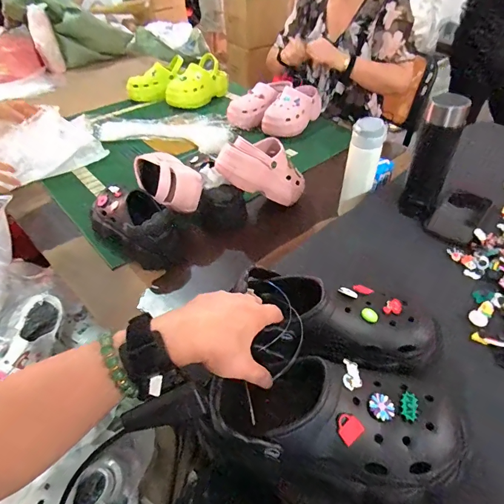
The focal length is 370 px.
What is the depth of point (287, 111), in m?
1.16
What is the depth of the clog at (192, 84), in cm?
139.0
